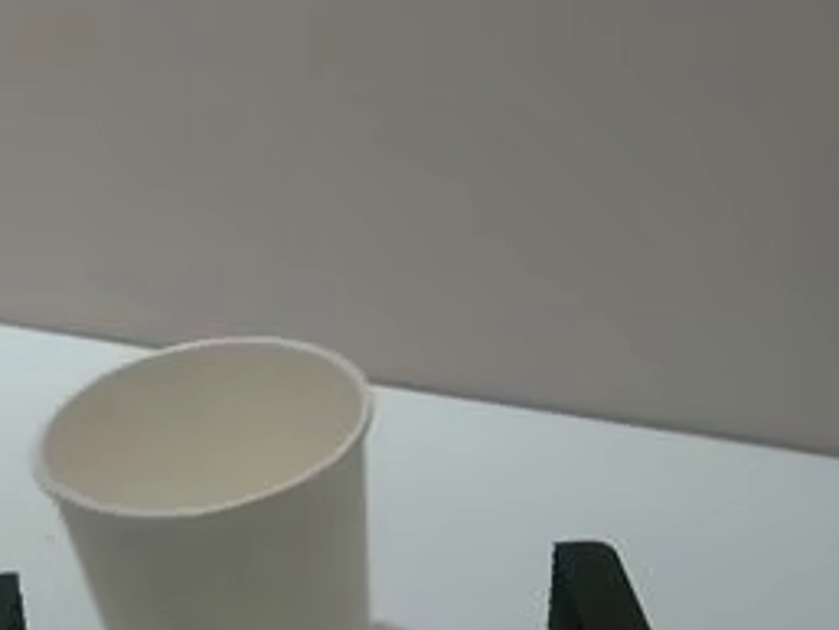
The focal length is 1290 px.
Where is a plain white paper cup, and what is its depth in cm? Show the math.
Position in the image: (204, 468)
Opposite edges: (91, 585), (368, 582)
Apparent size = √((368 - 91)² + (585 - 582)²) = 277 px
Real size ≈ 7.3 cm
Depth = focal length × real size / apparent size = 1290 × 7.3 / 277 = 34.0 cm
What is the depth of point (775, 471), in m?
0.449
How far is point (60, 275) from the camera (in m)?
0.631
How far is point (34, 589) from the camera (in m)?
0.465
